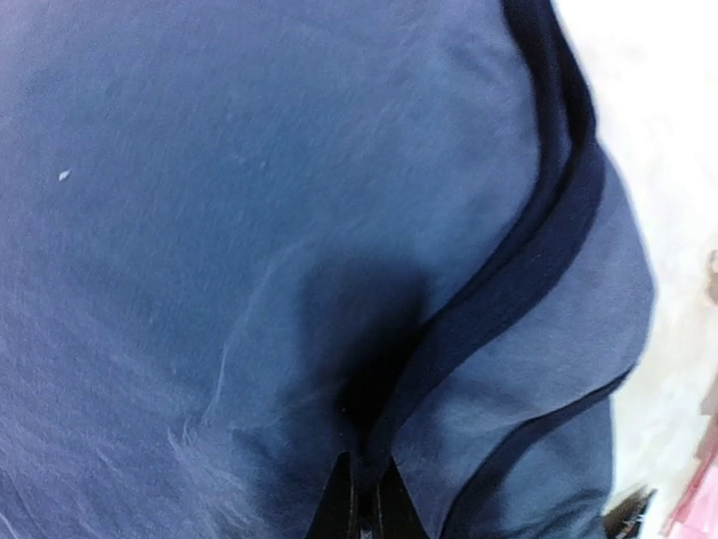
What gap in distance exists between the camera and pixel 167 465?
12.7 centimetres

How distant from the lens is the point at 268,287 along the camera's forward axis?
0.418ft

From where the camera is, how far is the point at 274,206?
0.424ft

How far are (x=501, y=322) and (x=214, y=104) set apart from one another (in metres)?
0.13

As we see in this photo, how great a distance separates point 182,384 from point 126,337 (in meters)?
0.03

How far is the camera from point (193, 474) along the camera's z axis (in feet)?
0.41

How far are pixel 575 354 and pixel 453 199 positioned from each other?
0.07 metres

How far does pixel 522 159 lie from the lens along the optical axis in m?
0.13

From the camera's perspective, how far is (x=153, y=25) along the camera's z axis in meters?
0.13

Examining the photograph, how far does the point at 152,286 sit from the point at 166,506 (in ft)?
0.30

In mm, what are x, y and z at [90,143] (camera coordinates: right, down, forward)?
(-109, -51, 127)

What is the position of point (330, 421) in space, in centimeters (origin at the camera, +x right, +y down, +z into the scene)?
(-1.0, 5.1, 12.5)

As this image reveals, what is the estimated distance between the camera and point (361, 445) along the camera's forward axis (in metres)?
0.12

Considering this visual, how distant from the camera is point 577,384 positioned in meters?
0.12

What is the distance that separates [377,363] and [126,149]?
0.405 feet

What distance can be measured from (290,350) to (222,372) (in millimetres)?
27

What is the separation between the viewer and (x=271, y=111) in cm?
12.9

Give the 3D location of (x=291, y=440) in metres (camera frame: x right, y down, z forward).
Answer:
(-0.023, 0.059, 0.125)
